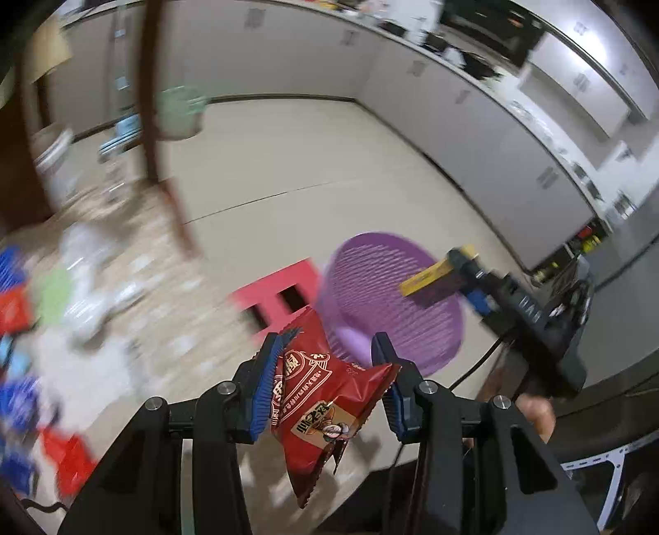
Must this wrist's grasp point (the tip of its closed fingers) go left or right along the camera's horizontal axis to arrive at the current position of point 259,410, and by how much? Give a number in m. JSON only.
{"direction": "left", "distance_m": 0.022}

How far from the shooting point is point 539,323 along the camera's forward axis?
0.425 feet

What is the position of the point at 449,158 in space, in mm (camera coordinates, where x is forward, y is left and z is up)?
(1556, -885, 839)

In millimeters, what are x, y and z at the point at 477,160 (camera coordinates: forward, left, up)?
(1393, -1024, 780)

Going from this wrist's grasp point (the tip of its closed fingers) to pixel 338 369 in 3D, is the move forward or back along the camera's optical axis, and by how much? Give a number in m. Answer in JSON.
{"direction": "back", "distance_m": 0.039}

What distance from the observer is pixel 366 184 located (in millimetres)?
1195

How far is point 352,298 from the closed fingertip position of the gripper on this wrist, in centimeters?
29.0

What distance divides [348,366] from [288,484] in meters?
0.147

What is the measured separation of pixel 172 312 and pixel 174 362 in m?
0.044

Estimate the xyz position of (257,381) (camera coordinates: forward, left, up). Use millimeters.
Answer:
(79, 24, -37)

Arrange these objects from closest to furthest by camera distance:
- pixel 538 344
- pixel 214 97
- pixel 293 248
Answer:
pixel 538 344 → pixel 293 248 → pixel 214 97

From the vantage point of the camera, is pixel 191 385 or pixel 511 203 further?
pixel 511 203

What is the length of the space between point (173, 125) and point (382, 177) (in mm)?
1104

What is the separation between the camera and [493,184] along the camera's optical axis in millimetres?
1380

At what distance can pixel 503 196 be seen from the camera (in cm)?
136.0

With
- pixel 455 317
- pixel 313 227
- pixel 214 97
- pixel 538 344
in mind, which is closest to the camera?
pixel 538 344

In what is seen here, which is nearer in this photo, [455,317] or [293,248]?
[455,317]

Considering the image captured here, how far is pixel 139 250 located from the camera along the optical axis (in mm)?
203

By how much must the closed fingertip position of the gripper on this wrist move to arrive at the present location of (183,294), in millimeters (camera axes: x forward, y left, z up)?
(69, 129, 17)

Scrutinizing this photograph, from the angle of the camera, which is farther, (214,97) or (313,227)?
(214,97)

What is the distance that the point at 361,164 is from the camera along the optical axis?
128.6cm

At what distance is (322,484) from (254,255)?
69.6 centimetres

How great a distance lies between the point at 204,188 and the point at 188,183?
3.03 inches

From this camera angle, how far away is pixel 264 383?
8.2cm

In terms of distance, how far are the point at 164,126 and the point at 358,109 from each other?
63.07 inches

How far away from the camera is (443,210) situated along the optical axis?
1.359 m

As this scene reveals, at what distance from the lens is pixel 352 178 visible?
117.5 cm
